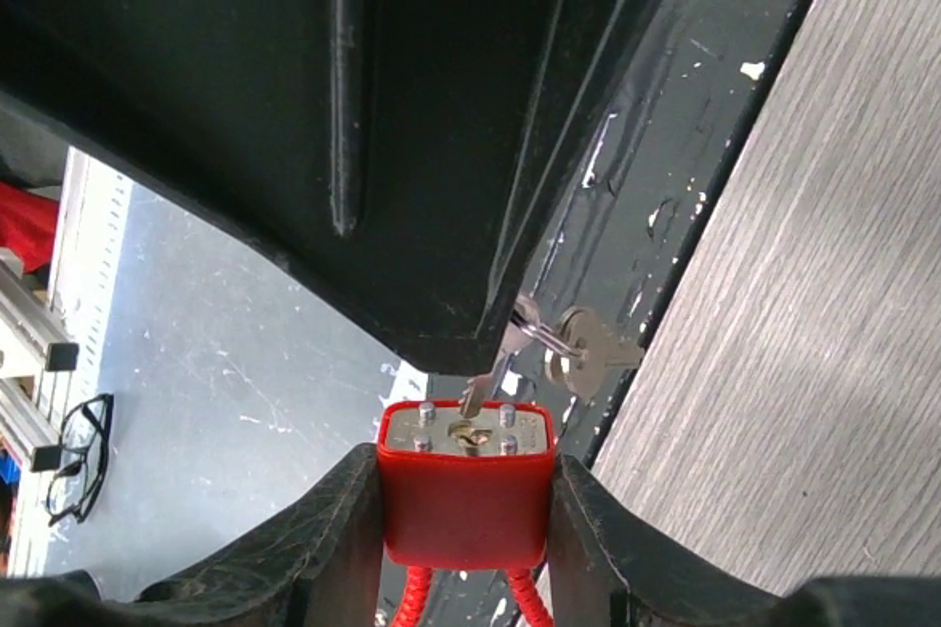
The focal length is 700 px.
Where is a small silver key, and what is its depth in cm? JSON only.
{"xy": [606, 353], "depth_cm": 12.2}
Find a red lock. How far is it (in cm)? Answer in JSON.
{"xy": [465, 469], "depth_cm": 12.8}
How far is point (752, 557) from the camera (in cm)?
29.5
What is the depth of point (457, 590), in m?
0.394
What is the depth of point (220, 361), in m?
0.513
